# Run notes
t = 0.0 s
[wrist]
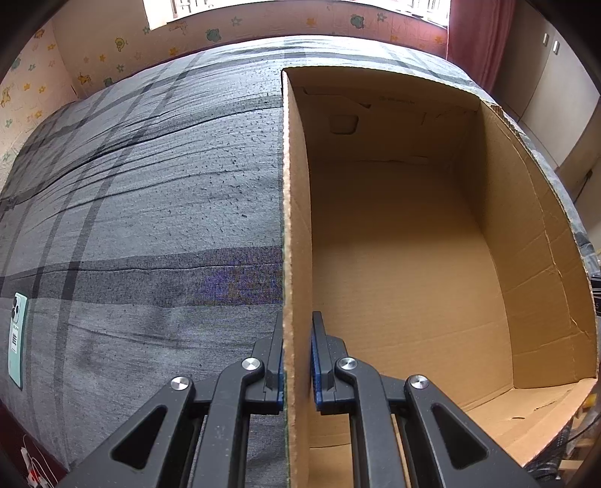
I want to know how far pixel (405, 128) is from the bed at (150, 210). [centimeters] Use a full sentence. Pixel (405, 128) and the bed at (150, 210) sit about 30.6 cm from each other.
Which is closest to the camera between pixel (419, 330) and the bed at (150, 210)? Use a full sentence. Of the bed at (150, 210) and pixel (419, 330), the one nearer the lens is pixel (419, 330).
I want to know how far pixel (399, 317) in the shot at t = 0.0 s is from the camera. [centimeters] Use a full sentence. The z-distance from the camera to pixel (399, 317) in the shot at t = 0.0 s is 17.1 cm.
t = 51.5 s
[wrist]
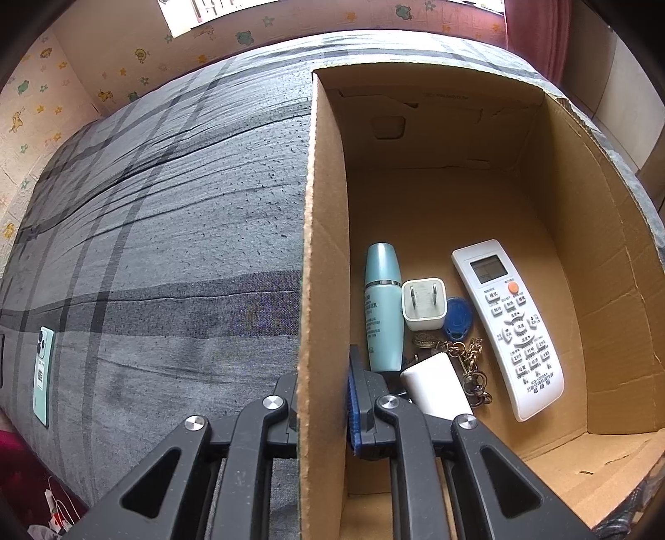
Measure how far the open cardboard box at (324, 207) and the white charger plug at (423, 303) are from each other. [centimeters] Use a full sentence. A straight line from the open cardboard box at (324, 207) to the white charger plug at (423, 303) would be 9.0 cm long.
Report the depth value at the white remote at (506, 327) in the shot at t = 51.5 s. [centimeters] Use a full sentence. The range from the camera to the white remote at (506, 327) in the shot at t = 51.5 s is 13.8 cm.
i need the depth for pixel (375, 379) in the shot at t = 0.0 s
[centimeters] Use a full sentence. The distance from the camera to pixel (375, 379) in the shot at t = 0.0 s comes out to 7.0 cm.
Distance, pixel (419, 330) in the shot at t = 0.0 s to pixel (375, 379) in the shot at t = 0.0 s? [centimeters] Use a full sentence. The segment joining pixel (419, 330) in the shot at t = 0.0 s and pixel (375, 379) in the shot at t = 0.0 s has a length of 12.1 cm.
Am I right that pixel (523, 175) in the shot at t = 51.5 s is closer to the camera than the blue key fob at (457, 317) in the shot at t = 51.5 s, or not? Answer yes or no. no
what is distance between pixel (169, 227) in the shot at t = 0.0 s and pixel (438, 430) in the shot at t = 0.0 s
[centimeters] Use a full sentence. The real-world distance between pixel (169, 227) in the shot at t = 0.0 s and pixel (438, 430) in the shot at t = 0.0 s is approximately 26.5 cm.
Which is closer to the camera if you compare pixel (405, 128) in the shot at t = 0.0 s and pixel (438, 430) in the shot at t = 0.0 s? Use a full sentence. Between pixel (405, 128) in the shot at t = 0.0 s and pixel (438, 430) in the shot at t = 0.0 s, the lens is nearest to pixel (438, 430) in the shot at t = 0.0 s.
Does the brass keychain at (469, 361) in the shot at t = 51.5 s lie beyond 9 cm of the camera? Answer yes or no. yes
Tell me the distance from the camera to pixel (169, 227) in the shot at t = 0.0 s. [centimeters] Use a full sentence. Judging by eye, pixel (169, 227) in the shot at t = 0.0 s is 22.1 cm from the camera.
